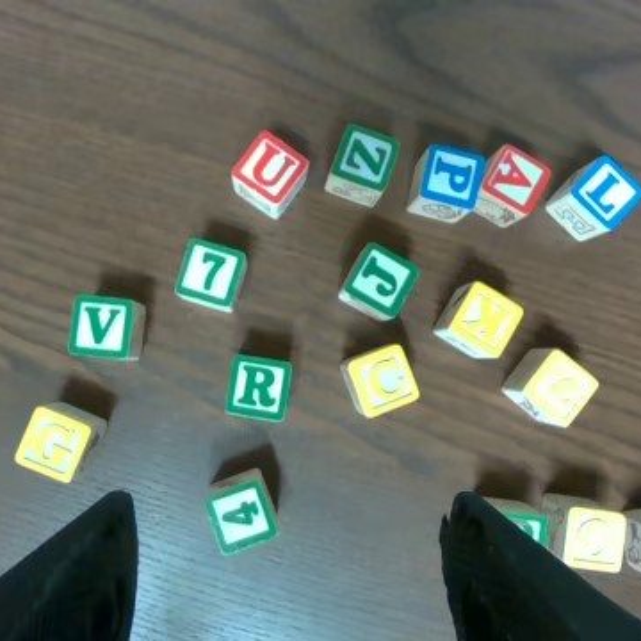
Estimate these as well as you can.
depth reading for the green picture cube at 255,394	11.4 inches
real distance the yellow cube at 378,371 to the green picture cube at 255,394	2.5 inches
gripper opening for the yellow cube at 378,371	1.3 inches
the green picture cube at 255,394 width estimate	1.2 inches
